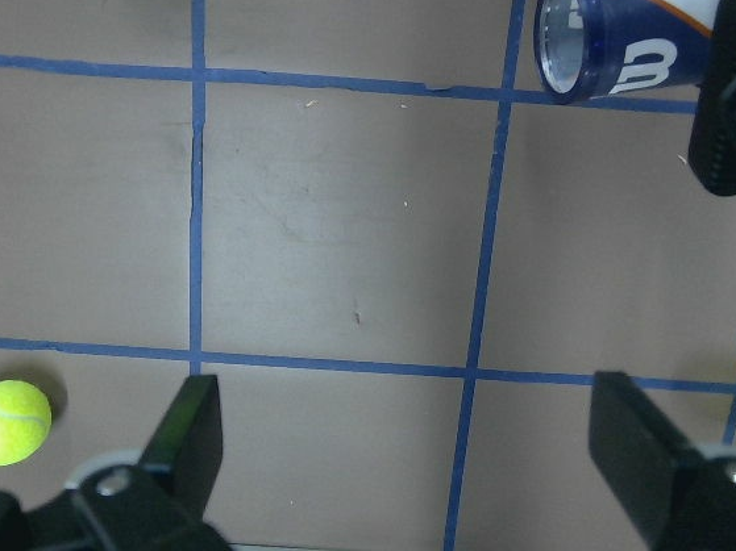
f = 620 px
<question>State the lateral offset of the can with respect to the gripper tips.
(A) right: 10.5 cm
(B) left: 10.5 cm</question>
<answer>A</answer>
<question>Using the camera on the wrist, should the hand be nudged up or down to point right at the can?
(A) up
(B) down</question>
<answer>A</answer>
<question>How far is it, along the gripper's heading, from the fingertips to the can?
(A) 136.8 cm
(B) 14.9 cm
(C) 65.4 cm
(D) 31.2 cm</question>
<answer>B</answer>
